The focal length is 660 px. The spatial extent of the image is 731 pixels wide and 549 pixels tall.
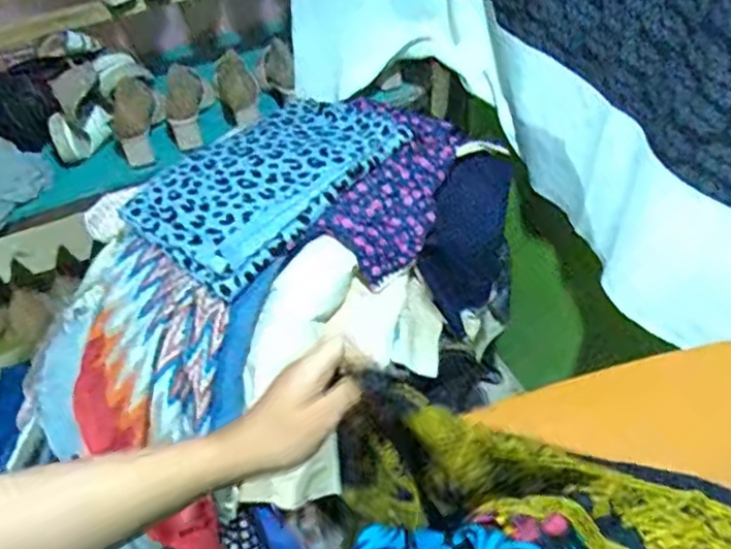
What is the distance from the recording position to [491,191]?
3.353 ft

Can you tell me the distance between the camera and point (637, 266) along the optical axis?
0.886 metres

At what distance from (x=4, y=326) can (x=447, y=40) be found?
3.767ft

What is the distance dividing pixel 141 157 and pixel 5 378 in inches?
32.77

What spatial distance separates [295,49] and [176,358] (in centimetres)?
65.2

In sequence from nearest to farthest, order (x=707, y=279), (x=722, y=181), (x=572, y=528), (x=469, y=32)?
(x=572, y=528), (x=722, y=181), (x=707, y=279), (x=469, y=32)

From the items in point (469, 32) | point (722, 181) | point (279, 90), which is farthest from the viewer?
point (279, 90)

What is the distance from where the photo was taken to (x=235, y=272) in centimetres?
85.2

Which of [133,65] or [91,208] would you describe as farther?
[133,65]

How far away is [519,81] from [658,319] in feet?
1.443

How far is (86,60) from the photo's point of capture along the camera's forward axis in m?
1.235

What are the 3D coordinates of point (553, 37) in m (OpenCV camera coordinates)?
(0.269, -0.338, 0.944)

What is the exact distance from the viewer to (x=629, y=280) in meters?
0.897

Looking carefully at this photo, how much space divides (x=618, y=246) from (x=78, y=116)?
0.912 meters

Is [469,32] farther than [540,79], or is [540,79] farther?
[469,32]

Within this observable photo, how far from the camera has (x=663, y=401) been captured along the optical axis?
0.726 m

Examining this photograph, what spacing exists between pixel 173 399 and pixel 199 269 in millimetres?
170

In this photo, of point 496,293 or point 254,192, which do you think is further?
point 496,293

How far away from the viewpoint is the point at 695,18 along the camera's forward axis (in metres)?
0.679

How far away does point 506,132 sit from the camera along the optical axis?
1162 mm

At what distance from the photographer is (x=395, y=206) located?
0.923m

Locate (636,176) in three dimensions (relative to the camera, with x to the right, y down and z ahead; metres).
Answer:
(0.354, -0.127, 0.864)

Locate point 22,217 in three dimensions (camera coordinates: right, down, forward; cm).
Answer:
(-59.3, -9.9, 114.4)
